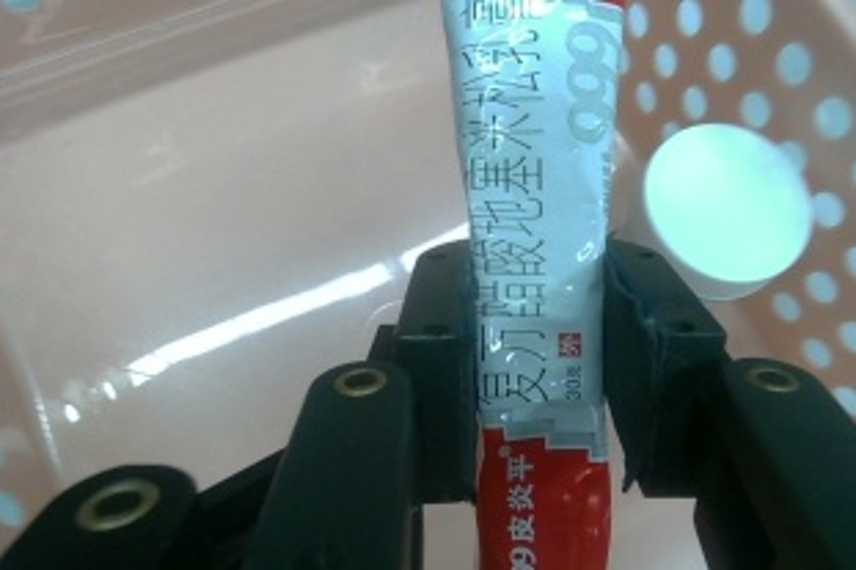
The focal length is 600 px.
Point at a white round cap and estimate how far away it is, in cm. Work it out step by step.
Pixel: (725, 194)
Edge pixels: (673, 135), (777, 274)
Apparent size = √((777 - 673)² + (274 - 135)²) = 174 px
Physical size ≈ 3.9 cm
Distance = focal length × physical size / apparent size = 600 × 3.9 / 174 = 13.4 cm
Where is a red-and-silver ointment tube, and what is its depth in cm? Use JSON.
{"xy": [535, 48], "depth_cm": 8.9}
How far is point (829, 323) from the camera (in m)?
0.155
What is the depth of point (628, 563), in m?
0.165
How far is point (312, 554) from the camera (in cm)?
5.3
